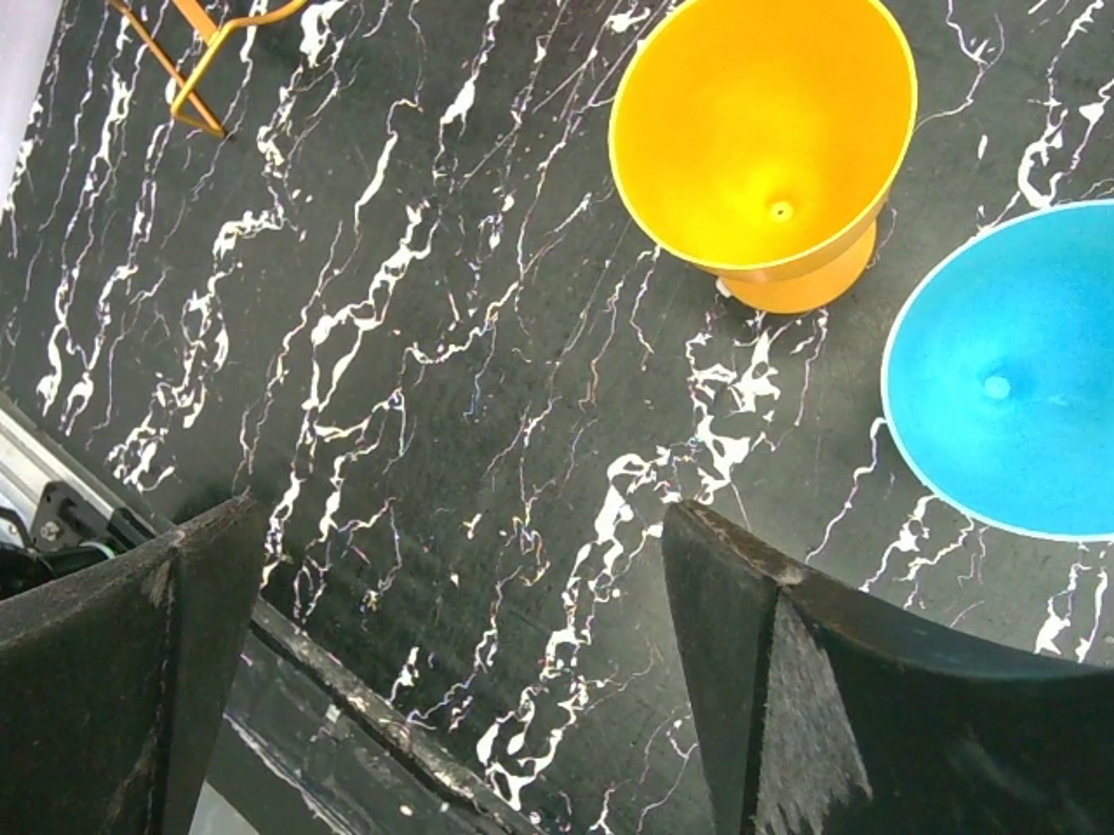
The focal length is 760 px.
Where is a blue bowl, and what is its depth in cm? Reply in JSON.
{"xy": [1059, 366], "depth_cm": 26.2}
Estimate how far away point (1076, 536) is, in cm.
17.9
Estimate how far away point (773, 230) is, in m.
0.318
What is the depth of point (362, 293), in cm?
47.1
